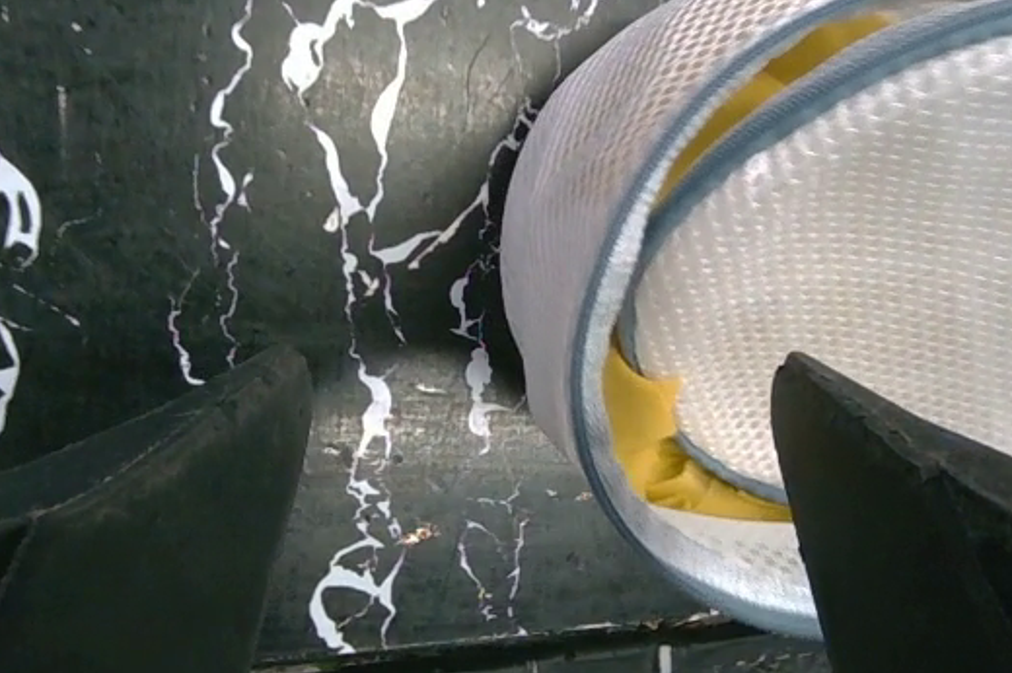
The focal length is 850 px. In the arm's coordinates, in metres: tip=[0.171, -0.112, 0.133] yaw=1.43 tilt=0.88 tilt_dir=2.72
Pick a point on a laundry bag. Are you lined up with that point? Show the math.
Laundry bag: at (902, 164)
Where the gripper would land if it went straight down: (414, 309)
Gap right in the picture ≈ 0.065 m
Gap up in the picture ≈ 0.038 m
Picture right, in the arm's axes = (cos(yaw), sin(yaw)) = (cos(1.43), sin(1.43)) = (0.140, 0.990)
Picture up, in the arm's axes = (-sin(yaw), cos(yaw)) = (-0.990, 0.140)
Move = gap right × picture right + gap up × picture up = 0.065 × (0.140, 0.990) + 0.038 × (-0.990, 0.140) = (-0.029, 0.070) m
Goal = tip + move = (0.171, -0.112) + (-0.029, 0.070) = (0.142, -0.042) m
Length of the move = √((-0.029)² + 0.070²) = 0.076 m
Lined up (within 0.02 m)? 0.076 ≥ 0.02, so no
